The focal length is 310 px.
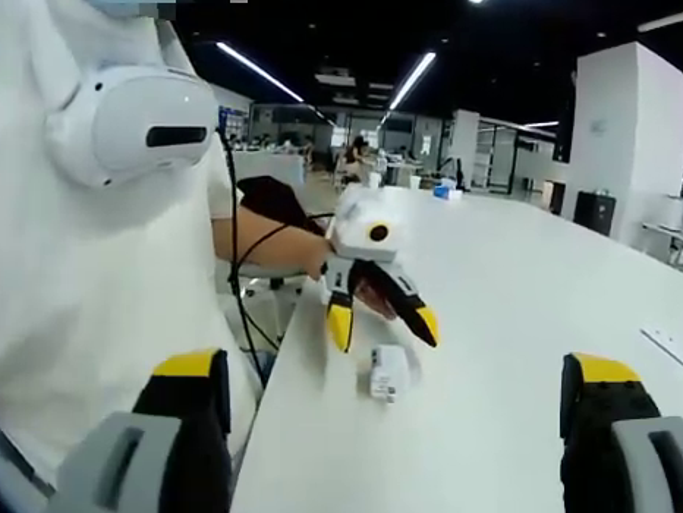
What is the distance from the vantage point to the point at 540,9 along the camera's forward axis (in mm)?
1764

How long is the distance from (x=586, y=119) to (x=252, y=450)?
12.566ft

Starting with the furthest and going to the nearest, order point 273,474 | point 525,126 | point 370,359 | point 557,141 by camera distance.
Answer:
point 525,126
point 557,141
point 370,359
point 273,474

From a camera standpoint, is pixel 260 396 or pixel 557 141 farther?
pixel 557 141

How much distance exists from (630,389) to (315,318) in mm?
384

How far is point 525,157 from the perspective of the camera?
14.855ft

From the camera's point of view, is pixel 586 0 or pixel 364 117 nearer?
pixel 586 0

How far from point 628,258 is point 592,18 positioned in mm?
2731

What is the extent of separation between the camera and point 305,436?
0.234m

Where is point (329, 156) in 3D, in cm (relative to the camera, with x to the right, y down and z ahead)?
(-25.1, -176.6, 527.1)

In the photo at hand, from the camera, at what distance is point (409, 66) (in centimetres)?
404.8

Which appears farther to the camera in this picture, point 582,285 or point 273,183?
point 273,183

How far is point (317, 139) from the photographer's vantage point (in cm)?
525.4

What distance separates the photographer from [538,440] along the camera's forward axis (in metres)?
0.205

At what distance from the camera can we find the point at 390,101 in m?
4.773

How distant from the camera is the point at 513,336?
0.376 metres

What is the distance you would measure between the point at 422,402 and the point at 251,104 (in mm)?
6138

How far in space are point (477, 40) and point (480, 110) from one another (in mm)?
1872

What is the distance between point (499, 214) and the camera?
1.290 metres

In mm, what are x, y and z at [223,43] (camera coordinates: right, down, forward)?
(-1826, -2885, 3360)

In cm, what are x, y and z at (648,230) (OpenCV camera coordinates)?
(273.6, -13.6, 173.5)

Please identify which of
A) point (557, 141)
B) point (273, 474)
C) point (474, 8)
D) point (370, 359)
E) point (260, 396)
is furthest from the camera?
point (557, 141)

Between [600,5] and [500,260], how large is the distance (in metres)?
2.891
